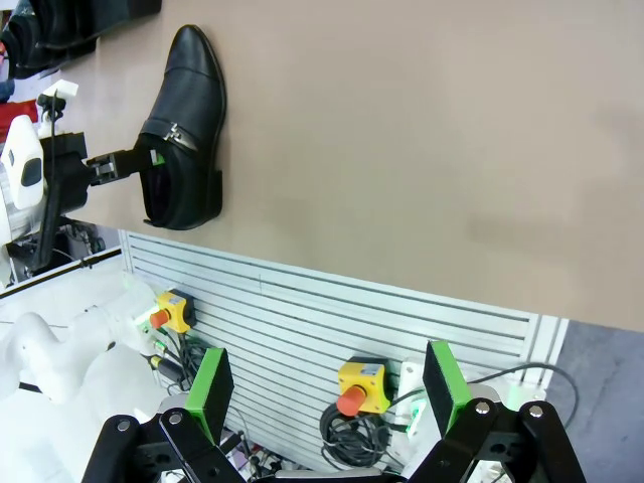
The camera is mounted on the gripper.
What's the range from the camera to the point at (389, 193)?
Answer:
36.3cm
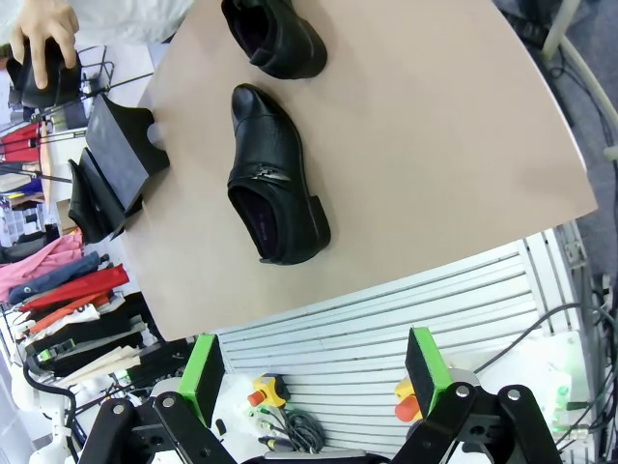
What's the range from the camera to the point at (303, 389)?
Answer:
87.1cm
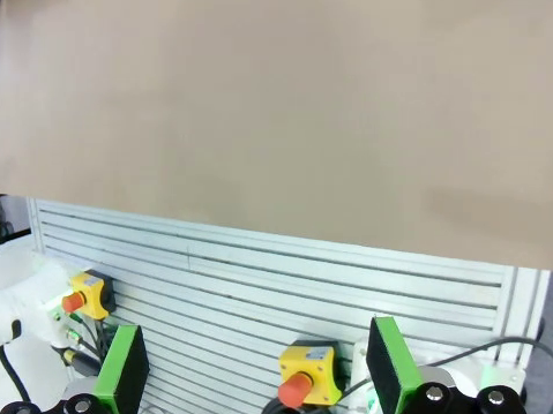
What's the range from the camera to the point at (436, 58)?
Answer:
30.6cm
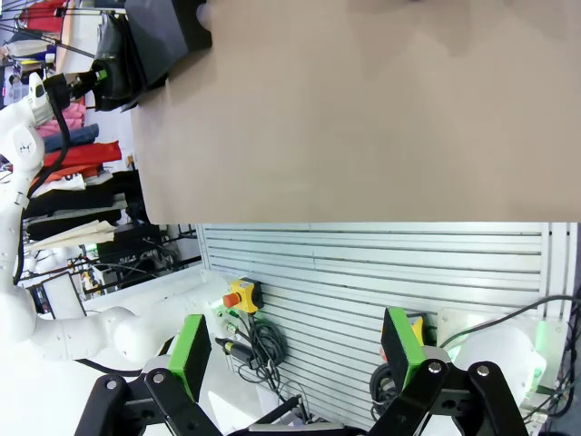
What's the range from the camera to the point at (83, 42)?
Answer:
249.8cm
